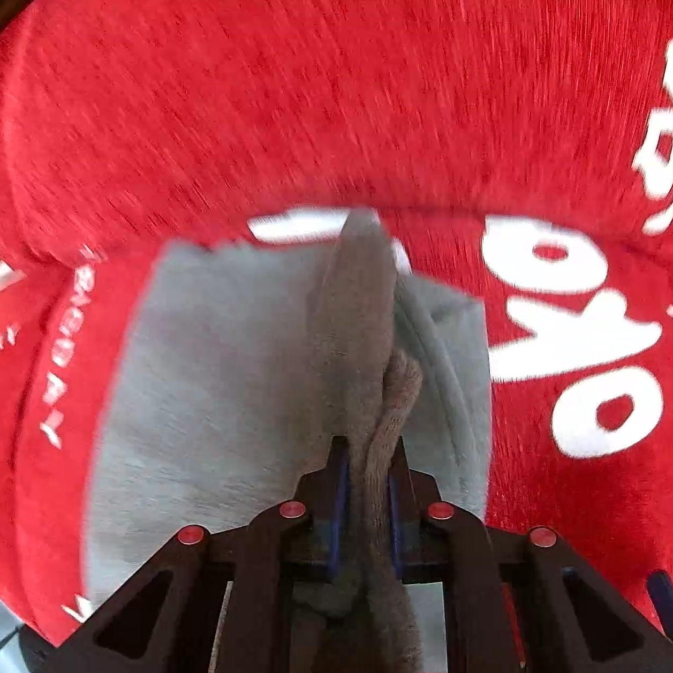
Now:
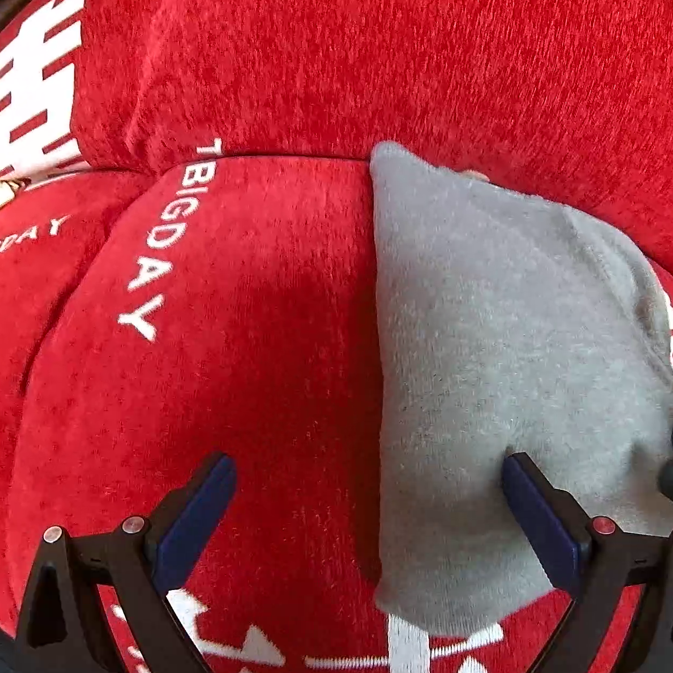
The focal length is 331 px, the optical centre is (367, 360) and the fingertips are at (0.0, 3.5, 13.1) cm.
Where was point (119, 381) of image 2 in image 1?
[47, 477]
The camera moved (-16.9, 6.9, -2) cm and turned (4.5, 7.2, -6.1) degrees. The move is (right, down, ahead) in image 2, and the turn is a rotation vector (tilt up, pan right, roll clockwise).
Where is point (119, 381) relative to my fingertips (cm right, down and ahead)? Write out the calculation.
Match in image 1: (47, 477)
Lens distortion: too large to triangulate
Depth by eye: about 14.6 cm
Right of the camera: about -13.8 cm
Down from the camera: about 1.2 cm
Offset = (right, down, depth) - fingertips = (-13.8, 1.2, 14.6) - (0.0, 3.5, 13.1) = (-13.8, -2.3, 1.5) cm
Between the fingers? no
